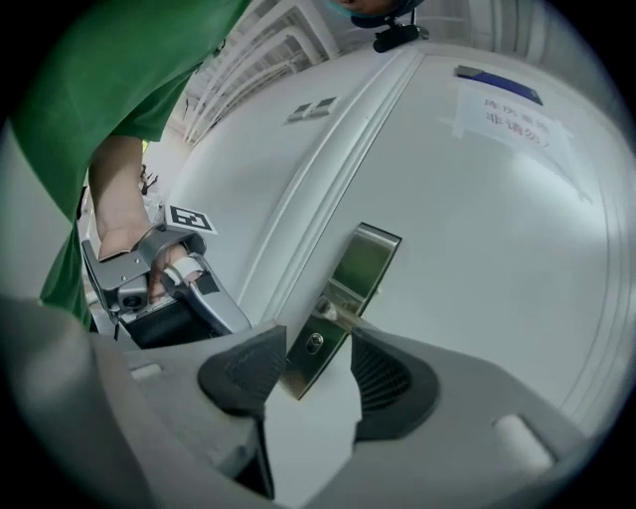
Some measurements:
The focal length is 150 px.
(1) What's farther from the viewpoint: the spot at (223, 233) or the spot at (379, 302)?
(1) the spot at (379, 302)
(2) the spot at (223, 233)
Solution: (2) the spot at (223, 233)
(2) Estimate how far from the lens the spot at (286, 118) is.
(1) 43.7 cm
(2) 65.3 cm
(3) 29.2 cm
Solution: (1) 43.7 cm
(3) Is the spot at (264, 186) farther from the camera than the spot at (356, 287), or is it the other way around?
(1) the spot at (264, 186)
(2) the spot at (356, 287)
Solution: (1) the spot at (264, 186)
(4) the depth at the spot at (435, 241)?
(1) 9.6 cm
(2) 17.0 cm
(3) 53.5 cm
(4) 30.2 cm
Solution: (2) 17.0 cm
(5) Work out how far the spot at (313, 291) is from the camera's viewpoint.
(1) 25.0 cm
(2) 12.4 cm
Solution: (1) 25.0 cm
